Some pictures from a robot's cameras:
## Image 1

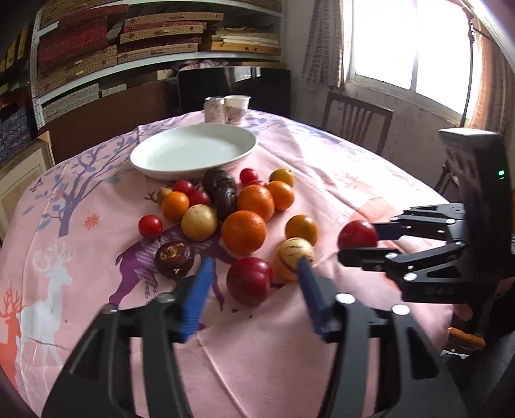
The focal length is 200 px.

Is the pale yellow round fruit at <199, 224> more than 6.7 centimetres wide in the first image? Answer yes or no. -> No
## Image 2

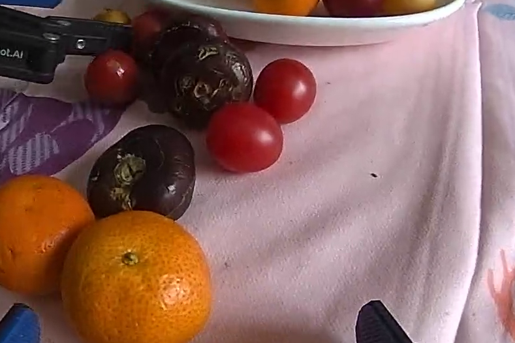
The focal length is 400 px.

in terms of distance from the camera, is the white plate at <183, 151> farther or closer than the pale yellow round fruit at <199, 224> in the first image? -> farther
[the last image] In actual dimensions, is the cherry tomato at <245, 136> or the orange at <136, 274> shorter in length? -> cherry tomato
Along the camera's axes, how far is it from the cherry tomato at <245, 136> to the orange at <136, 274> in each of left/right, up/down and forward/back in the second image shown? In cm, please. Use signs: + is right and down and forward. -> (-3.5, 4.4, -4.8)
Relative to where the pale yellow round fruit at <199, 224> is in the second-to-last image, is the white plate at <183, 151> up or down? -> up
